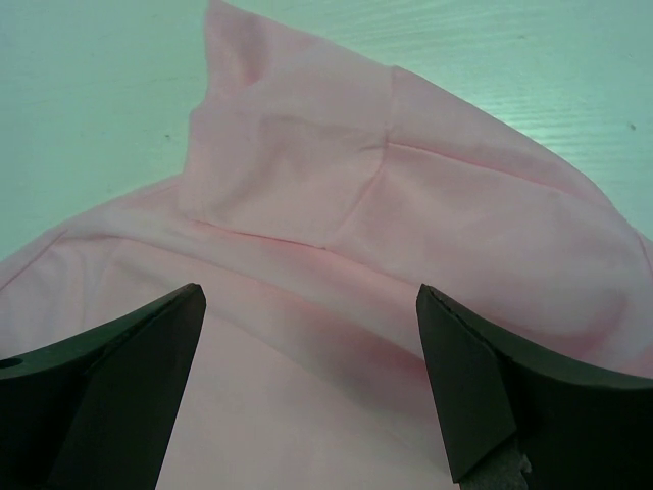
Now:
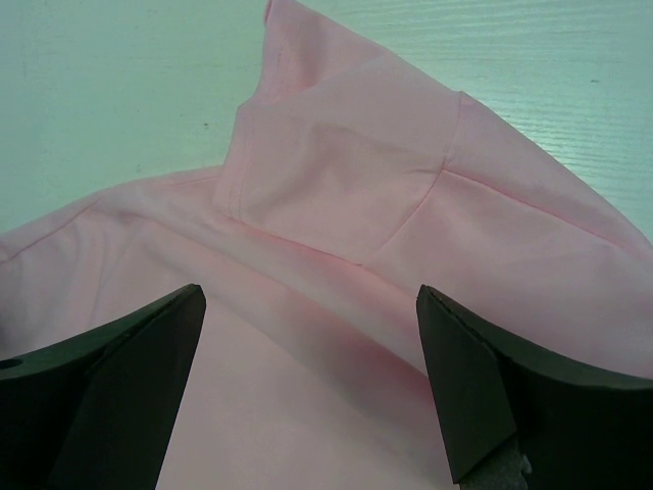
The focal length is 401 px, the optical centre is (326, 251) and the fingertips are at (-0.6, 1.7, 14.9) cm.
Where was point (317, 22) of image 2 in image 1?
[253, 22]
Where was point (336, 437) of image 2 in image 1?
[334, 429]
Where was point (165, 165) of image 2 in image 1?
[132, 181]
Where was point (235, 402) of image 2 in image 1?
[229, 405]
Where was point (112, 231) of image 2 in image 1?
[88, 253]
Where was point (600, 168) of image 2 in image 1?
[539, 119]
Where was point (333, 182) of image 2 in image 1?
[287, 171]
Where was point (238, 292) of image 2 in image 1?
[216, 294]
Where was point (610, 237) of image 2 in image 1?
[558, 184]
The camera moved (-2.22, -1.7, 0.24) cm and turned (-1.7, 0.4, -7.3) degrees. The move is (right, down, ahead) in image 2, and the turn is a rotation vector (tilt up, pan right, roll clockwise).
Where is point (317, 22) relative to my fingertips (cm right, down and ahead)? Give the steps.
Match in image 1: (253, 22)
Lens distortion: small
Corrected for the turn = (253, 22) rotated by (1.7, -0.4, 7.3) degrees = (280, -2)
Disparity in x = 280 - 317 = -37 px
Pixels from centre = 280 - 326 = -46 px
Depth = (focal length × move right - pixels from centre × move ahead) / disparity = (401 × (-2.22) - (-46) × 0.24) / (-37) = (-890.22 - (-11.04)) / (-37) = -879.18 / (-37) = 23.8 cm
Right of the camera = (x - centre x) × depth / focal length = (317 - 326) × 23.8 / 401 = -0.5 cm
Down from the camera = (y - centre y) × depth / focal length = (22 - 251) × 23.8 / 401 = -13.6 cm
From the fingertips = (right, down, depth) - fingertips = (-0.5, -13.6, 23.8) - (-0.6, 1.7, 14.9) = (0.1, -15.3, 8.9) cm
Between the fingers? no
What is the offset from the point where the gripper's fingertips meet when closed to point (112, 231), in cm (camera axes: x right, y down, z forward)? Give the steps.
Match in image 1: (88, 253)
Lens distortion: small
Corrected for the turn = (88, 253) rotated by (1.7, -0.4, 7.3) degrees = (86, 211)
Disparity in x = 86 - 112 = -26 px
Pixels from centre = 86 - 326 = -240 px
Depth = (focal length × move right - pixels from centre × move ahead) / disparity = (401 × (-2.22) - (-240) × 0.24) / (-26) = (-890.22 - (-57.6)) / (-26) = -832.62 / (-26) = 32.0 cm
Right of the camera ≈ -17.3 cm
Down from the camera ≈ -1.6 cm
From the fingertips = (right, down, depth) - fingertips = (-17.3, -1.6, 32.0) - (-0.6, 1.7, 14.9) = (-16.7, -3.3, 17.1) cm
Between the fingers? no
